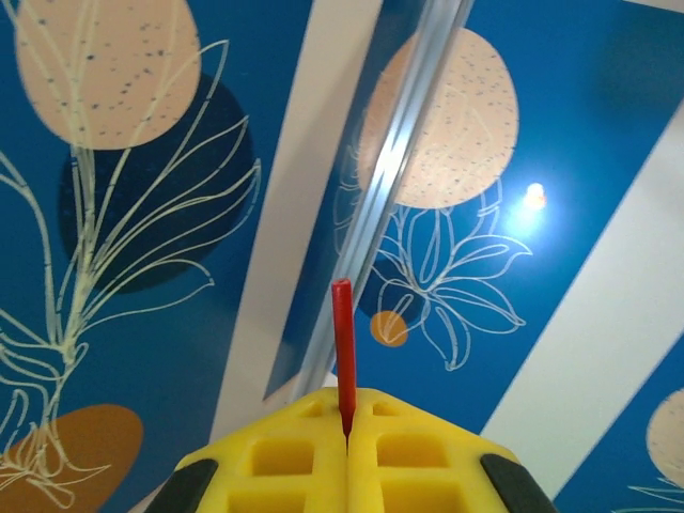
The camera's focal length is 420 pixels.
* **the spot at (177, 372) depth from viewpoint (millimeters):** 395
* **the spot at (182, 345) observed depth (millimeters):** 382
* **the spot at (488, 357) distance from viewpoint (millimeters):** 587
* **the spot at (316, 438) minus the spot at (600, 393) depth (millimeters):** -457
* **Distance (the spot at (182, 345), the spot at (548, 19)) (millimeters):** 520
